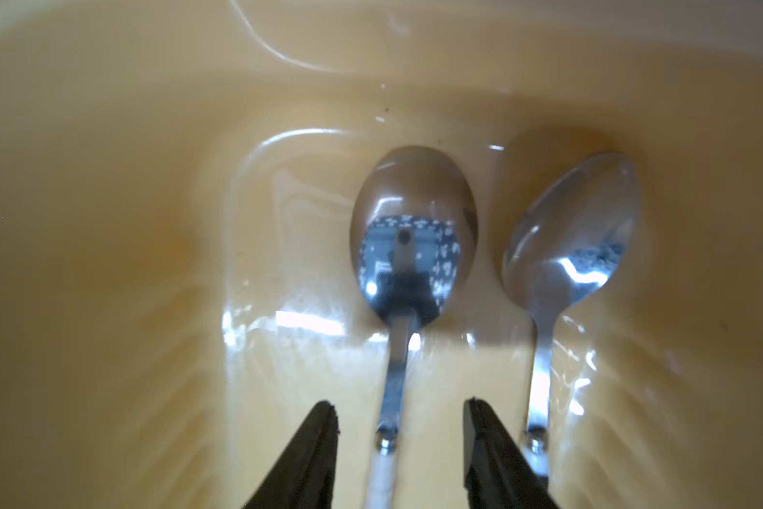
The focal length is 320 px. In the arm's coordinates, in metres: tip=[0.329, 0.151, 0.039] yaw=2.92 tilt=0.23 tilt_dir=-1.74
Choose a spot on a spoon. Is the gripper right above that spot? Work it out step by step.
Spoon: pixel (412, 231)
Spot straight below the gripper: (399, 369)
Offset right in the picture ≈ 0.003 m
Offset up in the picture ≈ 0.049 m
Picture right, in the arm's axes = (cos(yaw), sin(yaw)) = (cos(2.92), sin(2.92)) = (-0.976, 0.220)
Picture up, in the arm's axes = (-sin(yaw), cos(yaw)) = (-0.220, -0.976)
Move = offset right × picture right + offset up × picture up = 0.003 × (-0.976, 0.220) + 0.049 × (-0.220, -0.976) = (-0.014, -0.047) m
Goal = tip + move = (0.329, 0.151) + (-0.014, -0.047) = (0.315, 0.104) m
Distance to move = √((-0.014)² + (-0.047)²) = 0.049 m
Lined up (within 0.02 m)? 0.049 ≥ 0.02, so no
